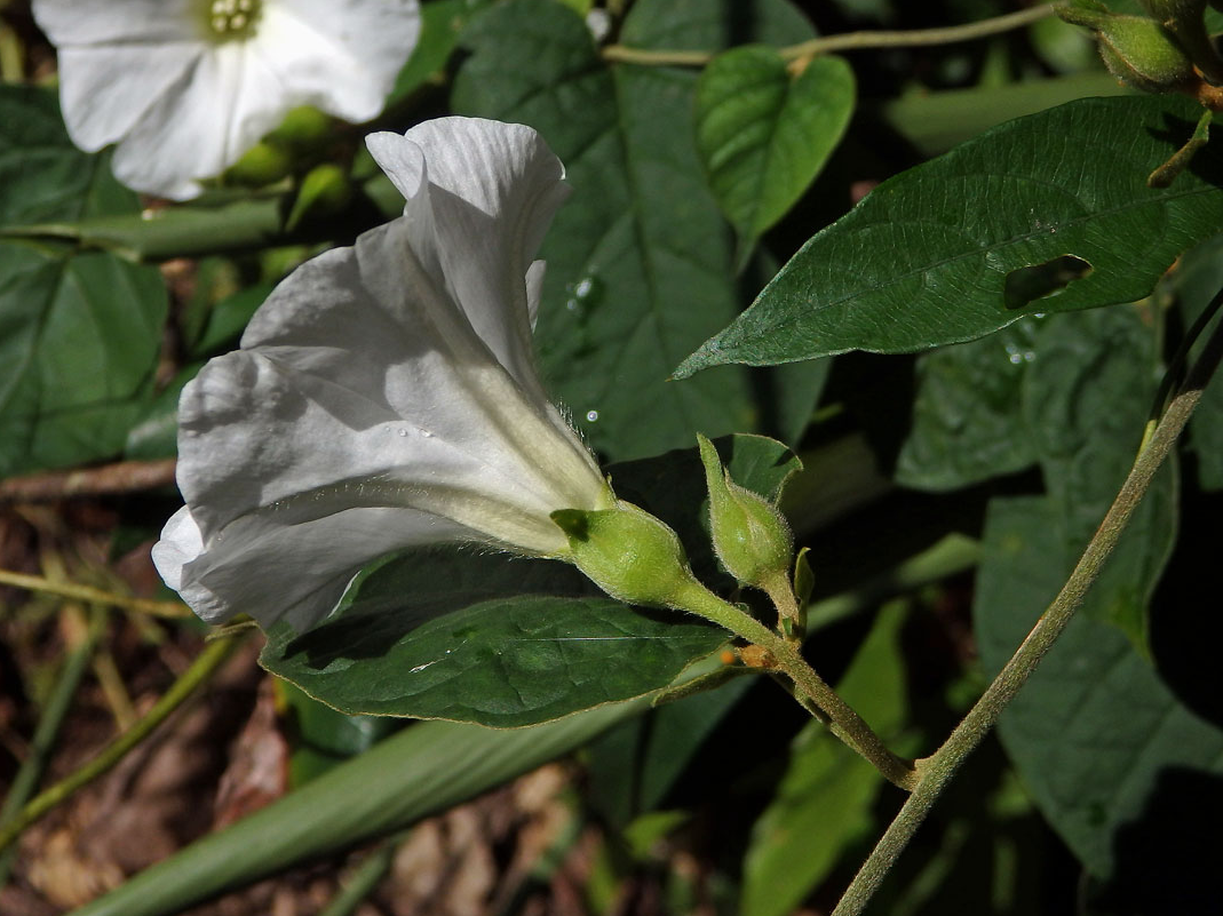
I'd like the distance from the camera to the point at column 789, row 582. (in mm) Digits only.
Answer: 191
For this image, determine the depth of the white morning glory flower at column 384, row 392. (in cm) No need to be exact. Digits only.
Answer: 19
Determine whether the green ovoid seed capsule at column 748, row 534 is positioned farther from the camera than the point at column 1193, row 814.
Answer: no
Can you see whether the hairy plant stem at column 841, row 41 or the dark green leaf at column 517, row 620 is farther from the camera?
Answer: hairy plant stem
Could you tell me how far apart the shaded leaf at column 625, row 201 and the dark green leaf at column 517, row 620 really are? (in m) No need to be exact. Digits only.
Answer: 0.09
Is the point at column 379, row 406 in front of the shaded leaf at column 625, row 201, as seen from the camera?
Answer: yes
